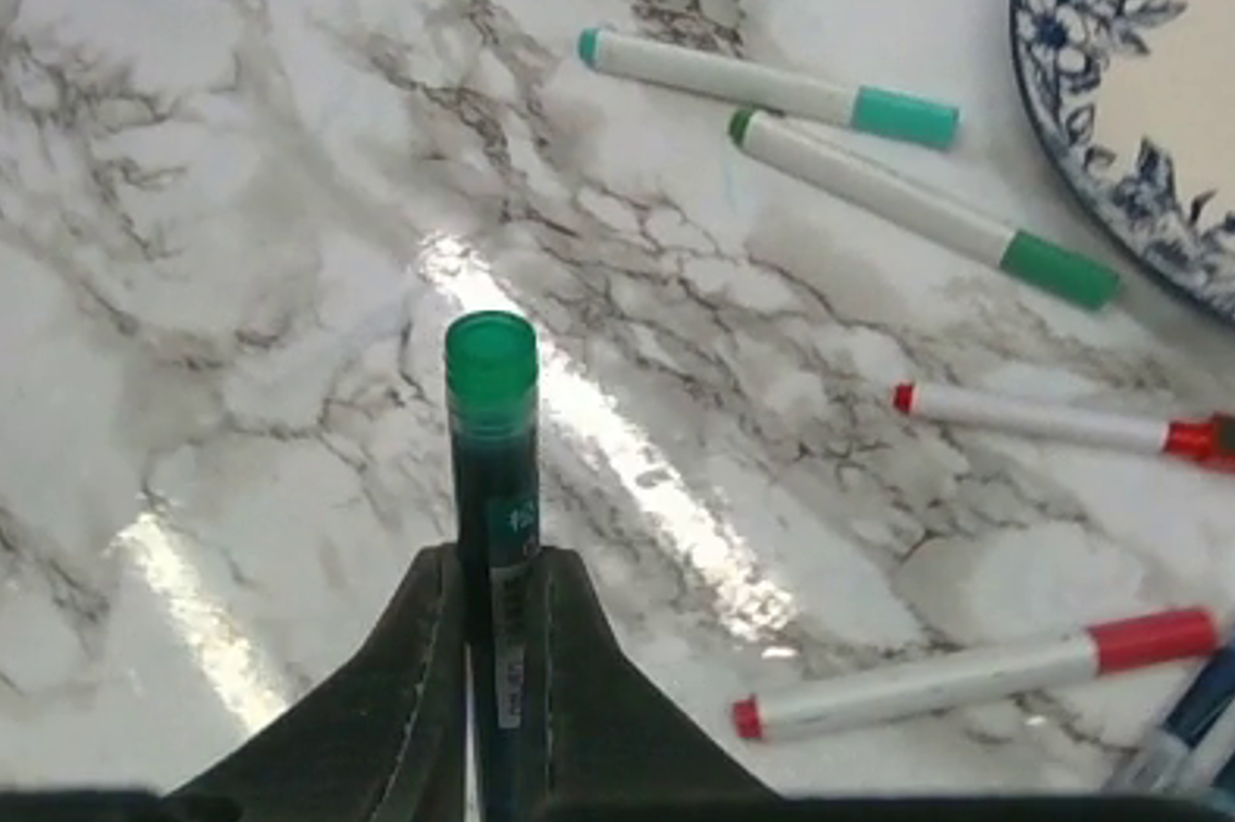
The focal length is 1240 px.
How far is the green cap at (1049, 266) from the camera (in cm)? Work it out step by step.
Real size ≈ 3.0 cm
Edge pixels: (1008, 249), (1112, 294)
Size in the image = √((1112 − 1008)² + (294 − 249)²) = 113 px
Depth = focal length × real size ÷ size in the image = 1240 × 3.0 ÷ 113 = 32.9 cm
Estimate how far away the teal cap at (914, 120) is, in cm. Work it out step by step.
Real size ≈ 3.1 cm
Edge pixels: (853, 105), (953, 130)
Size in the image = √((953 − 853)² + (130 − 105)²) = 103 px
Depth = focal length × real size ÷ size in the image = 1240 × 3.1 ÷ 103 = 37.3 cm
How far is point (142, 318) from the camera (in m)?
0.411
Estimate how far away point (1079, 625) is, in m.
0.321
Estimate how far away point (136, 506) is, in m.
0.388
